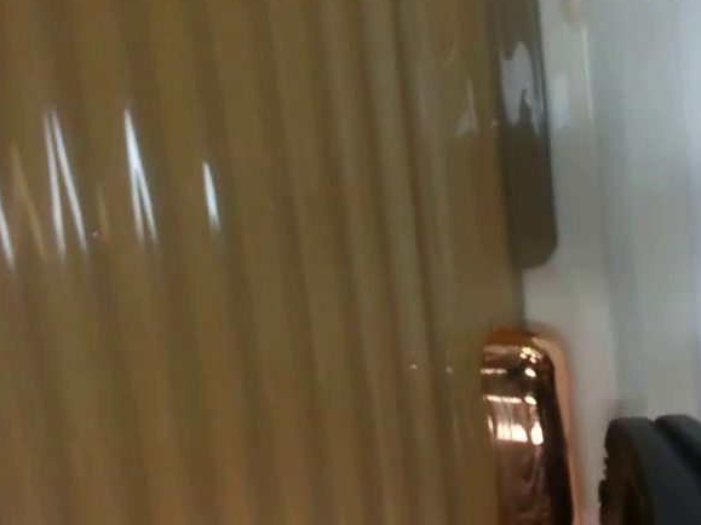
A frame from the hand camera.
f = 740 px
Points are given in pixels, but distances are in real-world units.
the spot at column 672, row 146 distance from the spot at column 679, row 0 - 1.8 inches
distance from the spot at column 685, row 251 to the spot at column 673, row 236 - 0.3 inches
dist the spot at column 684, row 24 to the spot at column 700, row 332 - 3.8 inches
